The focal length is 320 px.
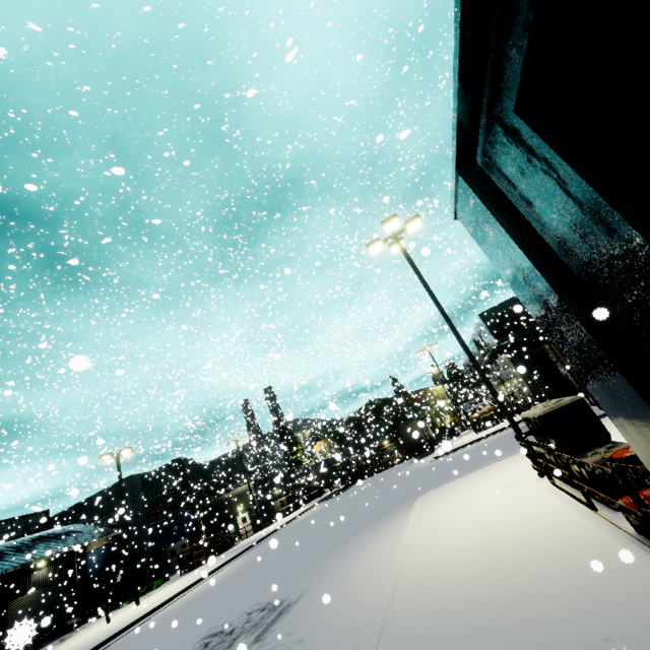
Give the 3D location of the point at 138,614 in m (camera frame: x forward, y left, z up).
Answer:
(17.34, 9.95, -15.47)

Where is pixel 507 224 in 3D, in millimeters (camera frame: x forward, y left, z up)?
(3443, -1932, 1060)

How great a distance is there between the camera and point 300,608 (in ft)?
28.4

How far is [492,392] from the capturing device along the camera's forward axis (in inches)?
426

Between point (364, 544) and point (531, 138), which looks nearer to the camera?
point (531, 138)

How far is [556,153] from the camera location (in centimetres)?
251

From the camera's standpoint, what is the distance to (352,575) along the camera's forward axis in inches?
368

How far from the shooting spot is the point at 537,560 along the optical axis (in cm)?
526

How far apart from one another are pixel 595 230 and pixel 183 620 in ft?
60.2

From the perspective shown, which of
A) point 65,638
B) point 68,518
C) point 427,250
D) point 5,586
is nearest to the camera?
point 427,250

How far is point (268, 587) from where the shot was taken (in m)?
12.2

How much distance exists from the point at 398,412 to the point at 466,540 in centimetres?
4777

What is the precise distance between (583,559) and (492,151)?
18.9 feet

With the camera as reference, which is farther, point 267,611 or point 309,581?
point 309,581

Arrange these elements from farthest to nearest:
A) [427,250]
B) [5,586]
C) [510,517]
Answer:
[5,586], [510,517], [427,250]

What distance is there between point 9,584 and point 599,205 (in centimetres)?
4397

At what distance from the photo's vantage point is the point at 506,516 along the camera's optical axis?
25.3 ft

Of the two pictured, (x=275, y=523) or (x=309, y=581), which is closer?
(x=309, y=581)

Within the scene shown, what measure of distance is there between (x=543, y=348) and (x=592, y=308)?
1580 centimetres

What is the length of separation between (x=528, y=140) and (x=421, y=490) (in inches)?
735

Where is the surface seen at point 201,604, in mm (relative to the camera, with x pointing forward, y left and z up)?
(14391, 5464, -12389)

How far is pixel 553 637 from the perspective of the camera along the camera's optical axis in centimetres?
359

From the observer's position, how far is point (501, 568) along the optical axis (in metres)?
5.51
